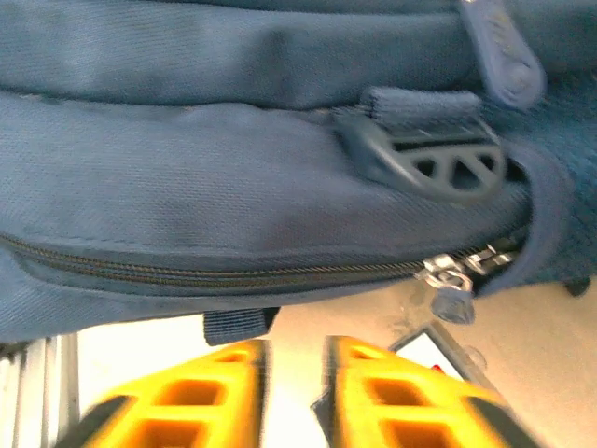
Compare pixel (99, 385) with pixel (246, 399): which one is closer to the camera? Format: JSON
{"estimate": "pixel (246, 399)"}

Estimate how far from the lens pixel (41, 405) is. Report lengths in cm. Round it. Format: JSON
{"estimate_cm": 32}

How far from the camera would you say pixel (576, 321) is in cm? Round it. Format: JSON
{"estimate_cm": 19}

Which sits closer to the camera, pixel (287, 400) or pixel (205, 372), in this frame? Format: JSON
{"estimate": "pixel (205, 372)"}

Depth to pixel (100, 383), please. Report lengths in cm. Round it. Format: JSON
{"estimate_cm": 30}

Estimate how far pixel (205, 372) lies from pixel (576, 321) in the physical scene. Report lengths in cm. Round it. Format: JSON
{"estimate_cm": 21}

